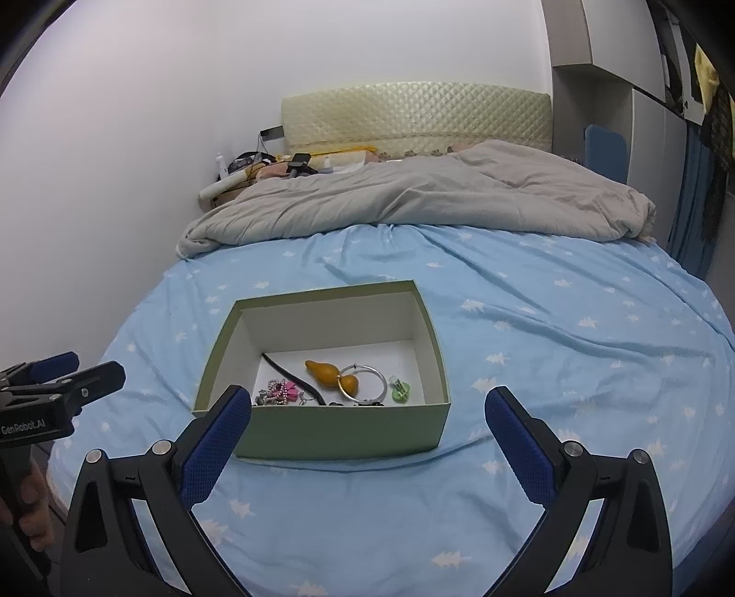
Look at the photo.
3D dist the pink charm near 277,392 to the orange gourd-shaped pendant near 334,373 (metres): 0.08
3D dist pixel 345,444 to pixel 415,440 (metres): 0.07
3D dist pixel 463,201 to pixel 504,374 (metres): 0.49
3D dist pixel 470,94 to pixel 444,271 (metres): 1.48
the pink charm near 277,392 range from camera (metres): 0.34
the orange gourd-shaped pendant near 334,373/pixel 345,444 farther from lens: orange gourd-shaped pendant near 334,373
